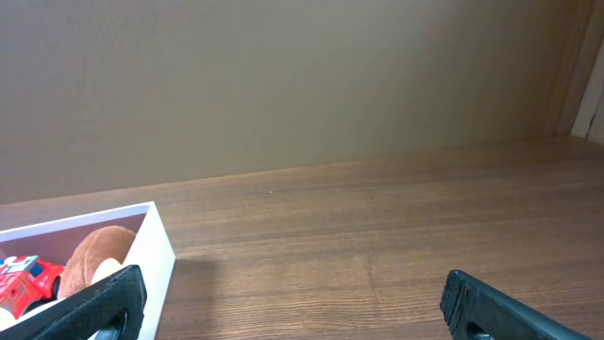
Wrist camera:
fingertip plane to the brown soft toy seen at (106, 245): 18.6 centimetres
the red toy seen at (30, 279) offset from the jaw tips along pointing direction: 17.4 centimetres
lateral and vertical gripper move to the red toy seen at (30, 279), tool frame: left by 29.0 centimetres, down by 17.2 centimetres
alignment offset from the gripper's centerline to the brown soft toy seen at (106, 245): left by 20.5 centimetres, down by 13.6 centimetres
